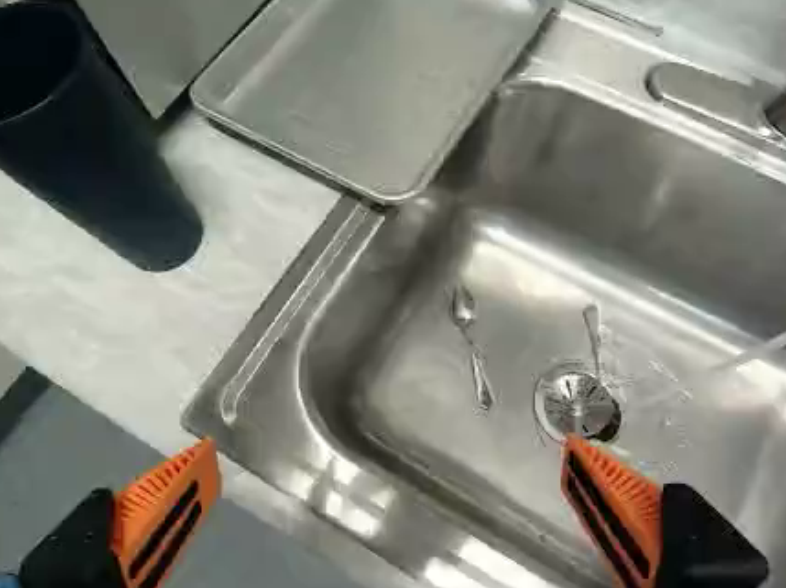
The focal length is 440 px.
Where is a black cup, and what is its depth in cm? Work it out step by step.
Position in the image: (17, 83)
Opposite edges: (34, 193), (118, 75)
Size in the image = sqrt((118 - 34)**2 + (193 - 75)**2) = 145 px
Real size ~ 8.4 cm
Depth = focal length * real size / size in the image = 440 * 8.4 / 145 = 25.5 cm
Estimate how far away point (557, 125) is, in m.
0.457
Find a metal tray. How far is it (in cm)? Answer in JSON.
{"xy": [363, 72], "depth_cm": 42.5}
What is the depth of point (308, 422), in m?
0.330
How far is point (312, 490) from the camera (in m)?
0.315
